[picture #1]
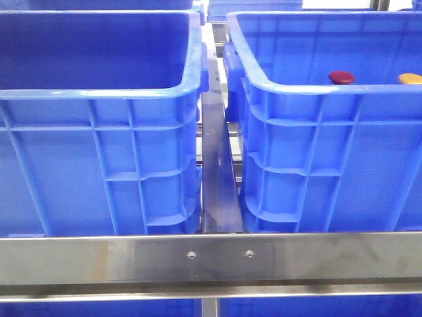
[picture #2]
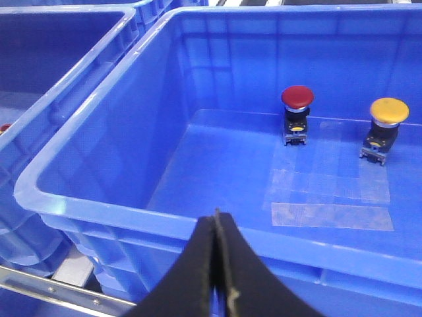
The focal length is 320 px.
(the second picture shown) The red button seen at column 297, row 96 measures 38 millimeters across.
